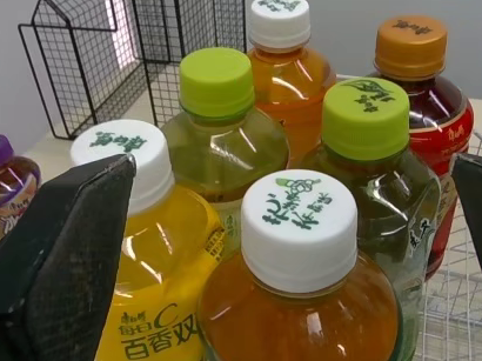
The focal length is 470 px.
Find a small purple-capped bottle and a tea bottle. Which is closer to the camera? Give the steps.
Small purple-capped bottle: pixel (0, 184), depth ≈ 42.0 cm
Tea bottle: pixel (298, 313), depth ≈ 12.3 cm
Depths: 12.3 < 42.0
Closer to the camera: tea bottle
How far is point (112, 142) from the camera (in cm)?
14.1
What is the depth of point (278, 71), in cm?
23.4
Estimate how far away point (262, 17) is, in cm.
22.3
